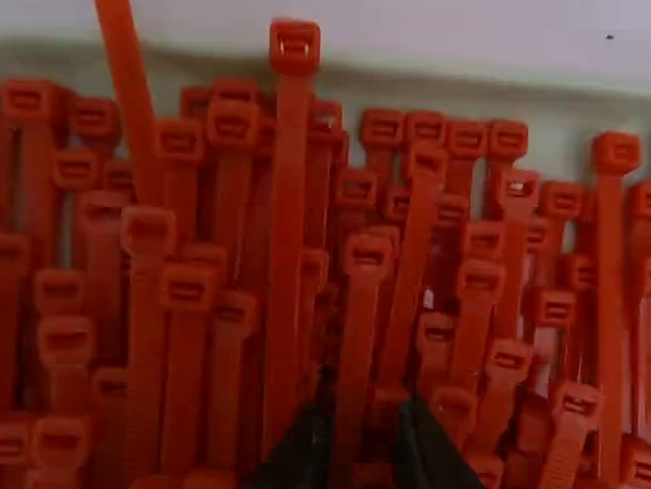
Q1. distance from the surface at 474,53 to the surface at 373,22? In cm, please.
A1. 2.5 cm.

Q2. Estimate the camera's range to the surface at 373,22. In cm, please.
A2. 11.2 cm.

Q3. I want to know how far the surface at 592,221 is from the surface at 235,340. In cm, please.
A3. 8.2 cm.

